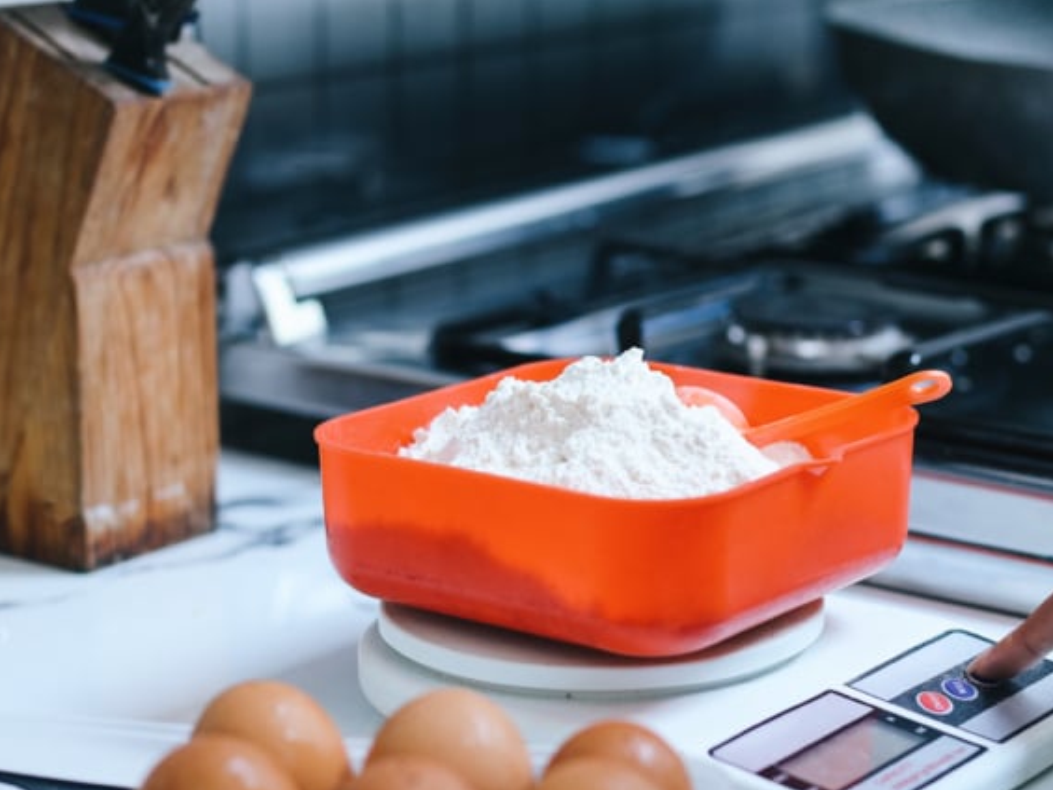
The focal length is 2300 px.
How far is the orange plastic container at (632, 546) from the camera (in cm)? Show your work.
Opposite edges: (321, 501), (908, 520)
Actual size ≈ 22.8 cm
Apparent size = √((908 - 321)² + (520 - 501)²) = 587 px
Depth = focal length · actual size / apparent size = 2300 · 22.8 / 587 = 89.3 cm
